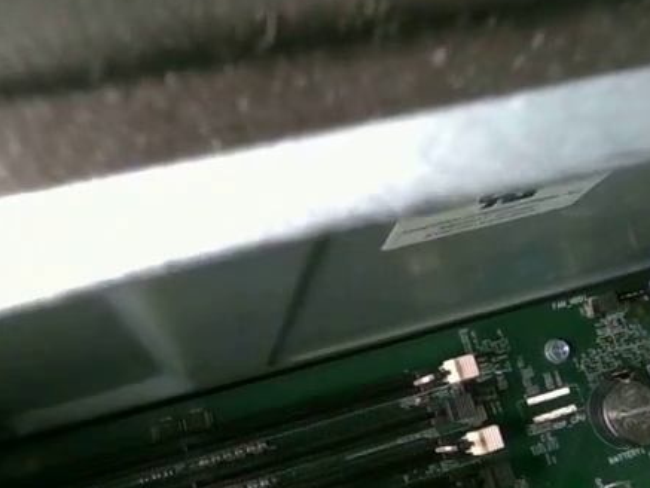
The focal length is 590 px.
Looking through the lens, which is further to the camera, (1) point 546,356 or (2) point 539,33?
(1) point 546,356

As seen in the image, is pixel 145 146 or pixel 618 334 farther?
pixel 618 334

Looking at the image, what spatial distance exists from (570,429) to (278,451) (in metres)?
0.091

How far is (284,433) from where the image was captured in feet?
0.543

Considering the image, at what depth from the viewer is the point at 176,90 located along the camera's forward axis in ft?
0.098

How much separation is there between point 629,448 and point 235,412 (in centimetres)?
12.3

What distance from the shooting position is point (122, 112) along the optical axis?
2.9 cm

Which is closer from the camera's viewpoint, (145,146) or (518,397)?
(145,146)

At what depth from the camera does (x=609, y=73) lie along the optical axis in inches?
1.37

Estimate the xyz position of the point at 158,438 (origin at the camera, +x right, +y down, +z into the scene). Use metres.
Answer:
(-0.047, 0.055, 0.161)

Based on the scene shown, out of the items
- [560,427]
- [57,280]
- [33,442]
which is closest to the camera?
[57,280]

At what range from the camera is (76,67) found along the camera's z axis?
29mm

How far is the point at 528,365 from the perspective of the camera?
0.609 feet

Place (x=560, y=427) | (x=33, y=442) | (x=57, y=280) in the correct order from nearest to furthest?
(x=57, y=280) → (x=33, y=442) → (x=560, y=427)

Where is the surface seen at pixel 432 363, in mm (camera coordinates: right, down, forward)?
(33, 37, 181)

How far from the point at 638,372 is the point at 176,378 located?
0.144 meters

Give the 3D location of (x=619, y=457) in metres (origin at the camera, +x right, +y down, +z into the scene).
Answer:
(0.092, 0.067, 0.180)

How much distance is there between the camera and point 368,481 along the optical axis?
16.4cm

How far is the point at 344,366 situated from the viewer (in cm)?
17.6

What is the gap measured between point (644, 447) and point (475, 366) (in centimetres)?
6.8

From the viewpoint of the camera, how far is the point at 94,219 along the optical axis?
0.028 metres
